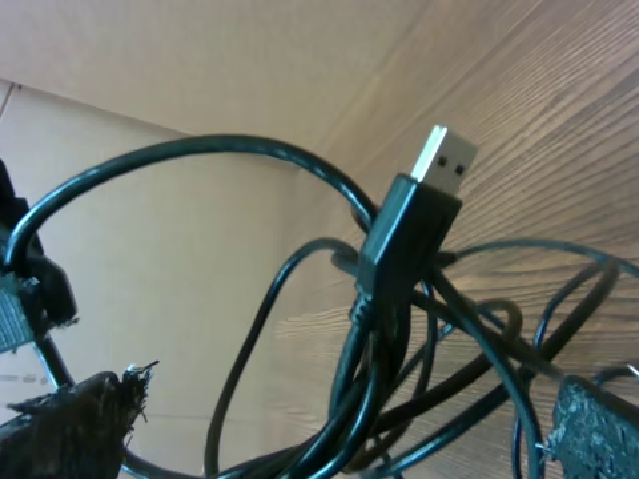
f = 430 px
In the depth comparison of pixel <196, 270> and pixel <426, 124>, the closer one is pixel <426, 124>.
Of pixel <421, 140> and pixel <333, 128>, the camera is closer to pixel <421, 140>.
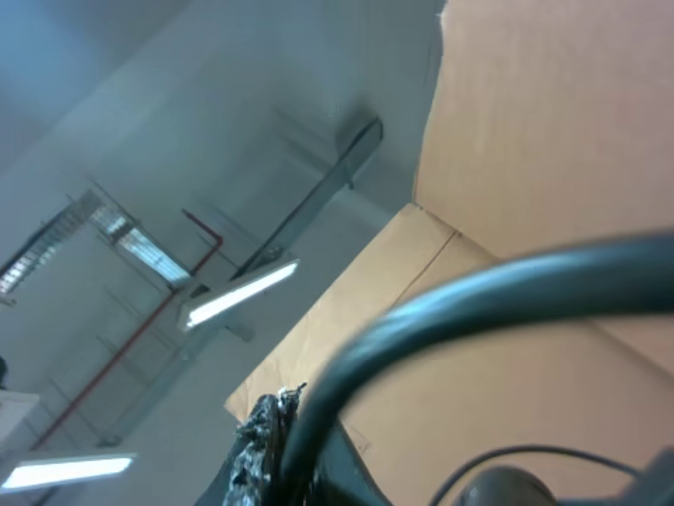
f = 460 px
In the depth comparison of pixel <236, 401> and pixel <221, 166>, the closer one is pixel <236, 401>.
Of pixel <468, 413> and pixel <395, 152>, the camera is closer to pixel <468, 413>.
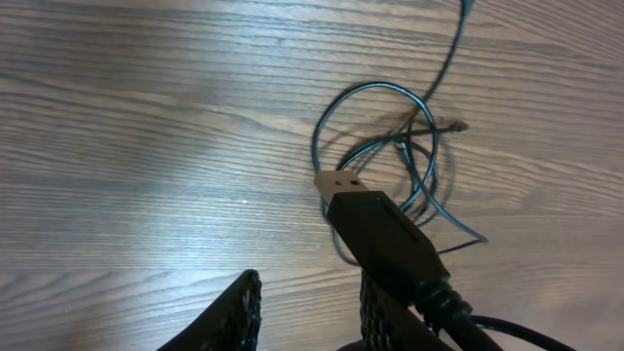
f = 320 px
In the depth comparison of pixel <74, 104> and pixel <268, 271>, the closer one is pixel <74, 104>.
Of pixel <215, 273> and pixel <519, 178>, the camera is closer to pixel <215, 273>.
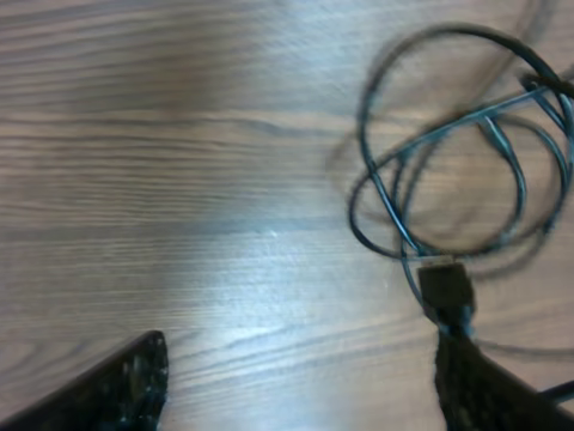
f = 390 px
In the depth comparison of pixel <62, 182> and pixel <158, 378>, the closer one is pixel <158, 378>.
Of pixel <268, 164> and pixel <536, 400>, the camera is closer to pixel <536, 400>.
